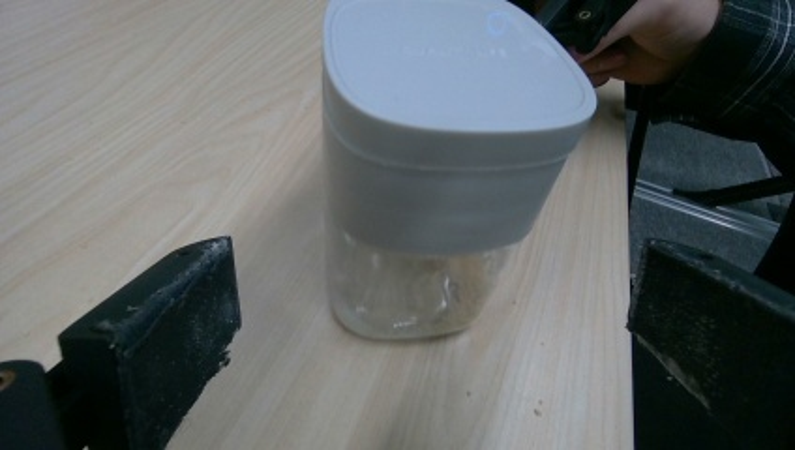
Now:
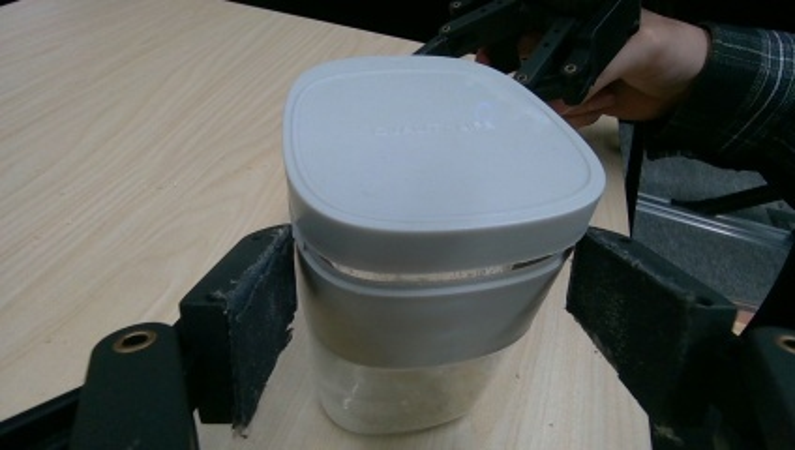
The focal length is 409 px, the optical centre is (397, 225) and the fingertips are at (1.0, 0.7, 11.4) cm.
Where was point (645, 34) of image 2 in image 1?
out of view
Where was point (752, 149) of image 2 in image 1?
[752, 114]
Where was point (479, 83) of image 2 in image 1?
[498, 16]
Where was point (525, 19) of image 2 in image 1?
out of view
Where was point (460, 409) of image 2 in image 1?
[460, 321]
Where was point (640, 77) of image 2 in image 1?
[649, 36]
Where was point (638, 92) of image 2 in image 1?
[647, 53]
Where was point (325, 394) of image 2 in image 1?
[337, 295]
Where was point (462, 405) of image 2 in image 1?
[462, 318]
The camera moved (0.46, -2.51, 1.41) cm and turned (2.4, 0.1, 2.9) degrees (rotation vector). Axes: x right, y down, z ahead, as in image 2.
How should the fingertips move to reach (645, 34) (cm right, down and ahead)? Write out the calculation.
In image 1: out of view, so can't triangulate
Depth ≈ 22.1 cm
Right of the camera ≈ 13.6 cm
Down from the camera ≈ -10.4 cm
From the fingertips = (right, down, depth) − fingertips = (13.6, -10.4, 22.1) − (1.0, 0.7, 11.4) = (12.6, -11.1, 10.7) cm
Between the fingers? no
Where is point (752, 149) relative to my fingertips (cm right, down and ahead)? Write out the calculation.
In image 1: (752, 114)
Lens distortion: small
Without the rotation = (752, 114) rotated by (-2.4, -0.1, -2.9) degrees = (741, 115)
Shift in y = 115 − 149 = -34 px
Pixels from centre = 115 − 225 = -110 px
Depth = (focal length × move down − pixels from centre × move ahead) / shift = (409 × (-2.51) − (-110) × 1.41) / (-34) = (-1026.59 − (-155.1)) / (-34) = -871.49 / (-34) = 25.6 cm
Right of the camera ≈ 22.5 cm
Down from the camera ≈ -4.9 cm
From the fingertips = (right, down, depth) − fingertips = (22.5, -4.9, 25.6) − (1.0, 0.7, 11.4) = (21.5, -5.6, 14.2) cm
Between the fingers? no
